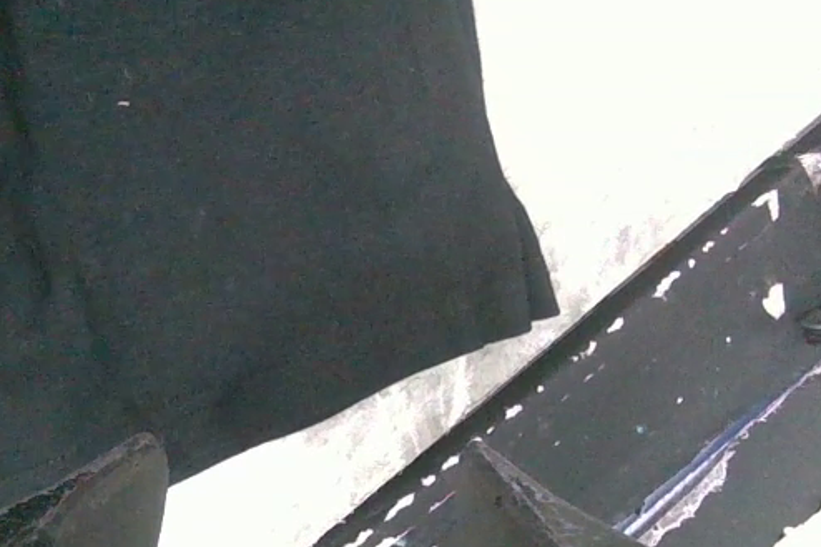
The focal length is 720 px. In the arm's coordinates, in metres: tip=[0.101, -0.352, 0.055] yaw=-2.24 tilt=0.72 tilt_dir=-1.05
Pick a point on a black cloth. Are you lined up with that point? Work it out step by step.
Black cloth: at (67, 203)
Spot straight below the gripper: (265, 397)
Error right in the image: about -0.045 m
Error up in the image: about 0.049 m
Image right, in the arm's axes = (cos(yaw), sin(yaw)) = (cos(-2.24), sin(-2.24)) = (-0.620, -0.784)
Image up, in the arm's axes = (-sin(yaw), cos(yaw)) = (0.784, -0.620)
Move = error right * image right + error up * image up = -0.045 * (-0.620, -0.784) + 0.049 * (0.784, -0.620) = (0.066, 0.005) m
Target = tip + move = (0.101, -0.352) + (0.066, 0.005) = (0.167, -0.347) m
Length of the move = sqrt(0.066^2 + 0.005^2) = 0.066 m
Lined up (within 0.02 m)? 0.066 >= 0.02, so no
